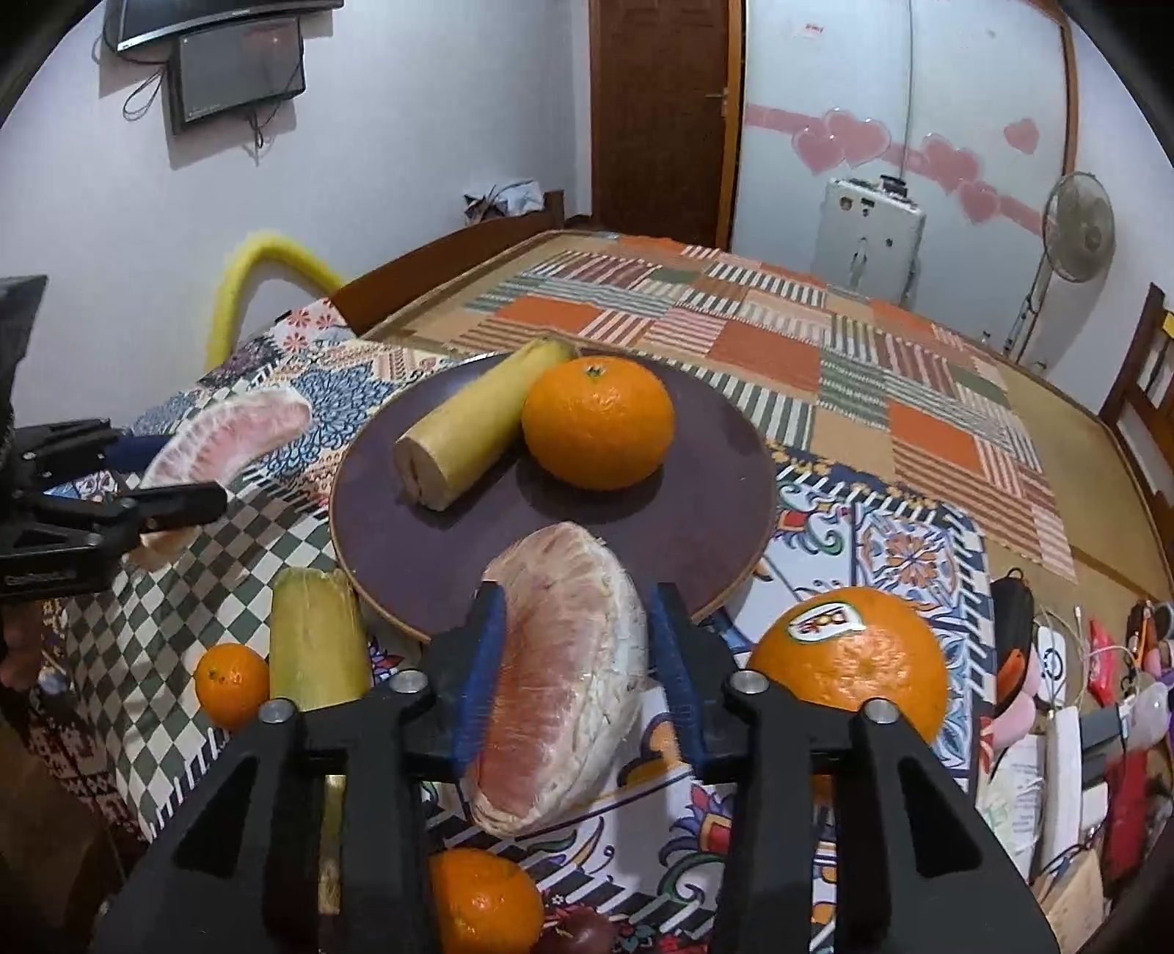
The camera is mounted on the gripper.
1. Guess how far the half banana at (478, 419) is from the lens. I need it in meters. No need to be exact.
The camera is 0.18 meters from the half banana at (478, 419).
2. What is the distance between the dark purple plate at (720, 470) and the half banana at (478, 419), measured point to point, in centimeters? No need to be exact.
It's about 11 centimeters.
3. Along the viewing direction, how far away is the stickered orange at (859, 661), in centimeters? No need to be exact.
9 centimeters or so.
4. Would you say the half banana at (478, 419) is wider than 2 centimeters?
Yep.
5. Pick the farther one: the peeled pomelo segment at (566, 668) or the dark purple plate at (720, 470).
The farther one is the dark purple plate.
